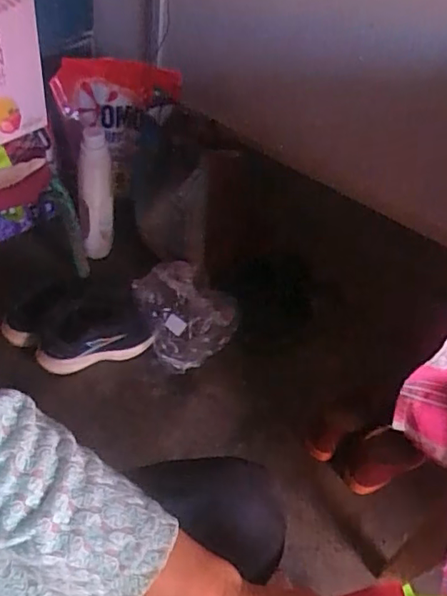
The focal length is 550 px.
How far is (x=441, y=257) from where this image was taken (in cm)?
112.3

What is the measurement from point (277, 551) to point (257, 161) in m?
0.765

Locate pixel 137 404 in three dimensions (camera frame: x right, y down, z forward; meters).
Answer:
(-0.169, 0.206, 1.042)

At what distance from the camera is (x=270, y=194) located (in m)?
1.116

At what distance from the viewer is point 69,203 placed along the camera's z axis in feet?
3.391

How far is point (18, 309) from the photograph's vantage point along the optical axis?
103.6cm

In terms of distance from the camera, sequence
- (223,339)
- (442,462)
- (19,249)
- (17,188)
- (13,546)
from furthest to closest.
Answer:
(19,249)
(223,339)
(17,188)
(442,462)
(13,546)

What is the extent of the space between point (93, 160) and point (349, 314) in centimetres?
60.2

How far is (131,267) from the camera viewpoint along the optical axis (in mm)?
1256

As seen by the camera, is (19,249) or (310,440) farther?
(19,249)

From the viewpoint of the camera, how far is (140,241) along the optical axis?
48.84 inches

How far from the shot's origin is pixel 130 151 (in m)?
1.166

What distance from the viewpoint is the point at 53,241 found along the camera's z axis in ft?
4.034

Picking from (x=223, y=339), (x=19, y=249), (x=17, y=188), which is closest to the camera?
(x=17, y=188)

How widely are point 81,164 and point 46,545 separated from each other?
885 mm

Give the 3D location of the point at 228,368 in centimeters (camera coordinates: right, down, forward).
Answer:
(0.8, 14.2, 109.4)

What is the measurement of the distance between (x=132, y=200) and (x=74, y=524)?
951mm

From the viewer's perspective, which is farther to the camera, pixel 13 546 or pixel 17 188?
pixel 17 188

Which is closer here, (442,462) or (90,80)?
(442,462)

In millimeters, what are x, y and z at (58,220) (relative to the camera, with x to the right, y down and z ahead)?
(-370, -172, 1195)

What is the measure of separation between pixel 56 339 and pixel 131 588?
693 millimetres

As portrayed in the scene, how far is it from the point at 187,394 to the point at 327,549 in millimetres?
365

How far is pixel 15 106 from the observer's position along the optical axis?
0.956 metres
